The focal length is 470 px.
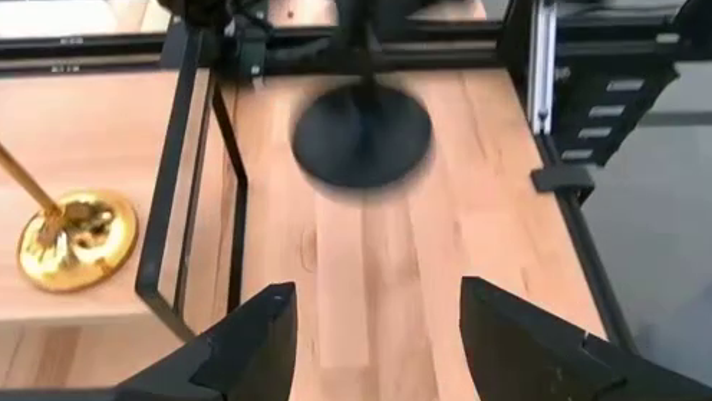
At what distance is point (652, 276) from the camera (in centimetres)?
130.5

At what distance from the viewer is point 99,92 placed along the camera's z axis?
0.337 m

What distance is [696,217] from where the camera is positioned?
4.699ft

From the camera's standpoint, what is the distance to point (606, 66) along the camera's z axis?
590 millimetres

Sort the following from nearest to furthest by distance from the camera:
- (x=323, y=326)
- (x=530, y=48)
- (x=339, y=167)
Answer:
1. (x=339, y=167)
2. (x=323, y=326)
3. (x=530, y=48)

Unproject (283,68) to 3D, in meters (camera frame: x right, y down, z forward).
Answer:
(-0.088, -0.158, 0.563)

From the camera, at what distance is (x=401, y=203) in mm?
466

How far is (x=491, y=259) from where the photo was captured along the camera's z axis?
0.432 meters

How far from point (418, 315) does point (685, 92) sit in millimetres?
1863

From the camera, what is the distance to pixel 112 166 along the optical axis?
29.7 cm

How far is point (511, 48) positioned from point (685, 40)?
0.225 metres

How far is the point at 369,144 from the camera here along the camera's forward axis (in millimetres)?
218

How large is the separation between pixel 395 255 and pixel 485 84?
0.266 meters

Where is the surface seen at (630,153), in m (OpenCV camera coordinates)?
(0.912, -0.156, 1.578)

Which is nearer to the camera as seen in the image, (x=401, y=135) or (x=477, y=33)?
(x=401, y=135)

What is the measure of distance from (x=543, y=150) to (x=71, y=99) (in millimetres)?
449

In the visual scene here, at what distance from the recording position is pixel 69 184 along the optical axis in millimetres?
288

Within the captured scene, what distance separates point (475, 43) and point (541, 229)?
0.880ft

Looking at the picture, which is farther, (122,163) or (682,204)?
(682,204)

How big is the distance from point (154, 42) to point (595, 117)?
0.589 meters

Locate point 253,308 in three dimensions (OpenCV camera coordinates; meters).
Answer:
(-0.019, 0.020, 0.086)

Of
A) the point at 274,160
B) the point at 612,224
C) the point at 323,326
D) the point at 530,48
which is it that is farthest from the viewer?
the point at 612,224

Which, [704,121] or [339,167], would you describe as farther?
[704,121]
